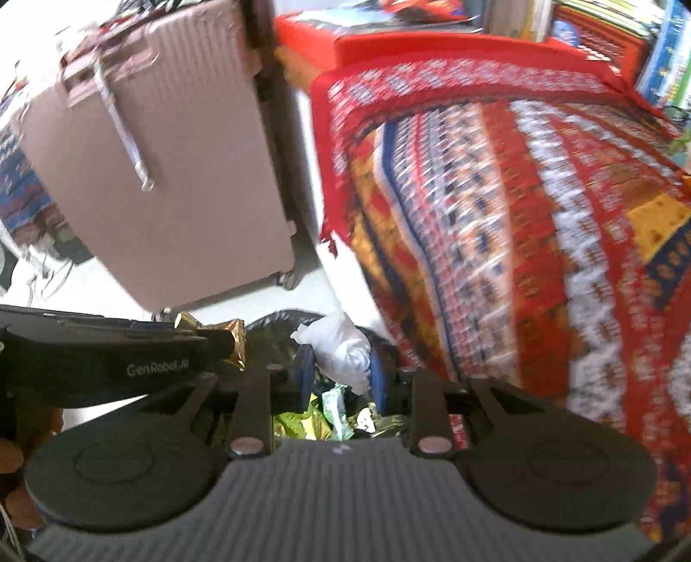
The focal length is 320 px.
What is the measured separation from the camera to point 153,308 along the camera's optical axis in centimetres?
80.8

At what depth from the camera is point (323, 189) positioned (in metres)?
0.38

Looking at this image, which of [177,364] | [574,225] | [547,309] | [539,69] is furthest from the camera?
[539,69]

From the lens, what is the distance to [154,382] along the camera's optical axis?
0.10 metres

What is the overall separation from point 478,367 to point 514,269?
0.08m

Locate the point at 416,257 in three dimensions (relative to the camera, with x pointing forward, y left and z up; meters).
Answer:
(0.222, -0.051, 0.013)

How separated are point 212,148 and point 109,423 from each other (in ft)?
1.92

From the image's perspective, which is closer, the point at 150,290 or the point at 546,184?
the point at 546,184

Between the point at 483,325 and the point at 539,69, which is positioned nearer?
the point at 483,325

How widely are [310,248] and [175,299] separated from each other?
0.44 m

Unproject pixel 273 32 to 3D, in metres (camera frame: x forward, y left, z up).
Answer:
(0.453, 0.126, 0.442)

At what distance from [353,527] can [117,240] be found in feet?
2.50

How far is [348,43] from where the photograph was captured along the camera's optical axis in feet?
0.88

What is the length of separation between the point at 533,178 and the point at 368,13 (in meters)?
0.39

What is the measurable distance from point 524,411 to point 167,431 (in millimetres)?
85

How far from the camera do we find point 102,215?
0.53m

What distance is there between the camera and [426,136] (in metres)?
0.21

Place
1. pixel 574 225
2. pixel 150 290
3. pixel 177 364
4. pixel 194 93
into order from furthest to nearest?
pixel 150 290
pixel 194 93
pixel 574 225
pixel 177 364

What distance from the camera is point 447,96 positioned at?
24.8 cm

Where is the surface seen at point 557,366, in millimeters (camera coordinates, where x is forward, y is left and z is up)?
(123, -101, -43)

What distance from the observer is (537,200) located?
17.3 centimetres

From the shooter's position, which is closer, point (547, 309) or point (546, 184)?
point (547, 309)

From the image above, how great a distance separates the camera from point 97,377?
7.5 cm
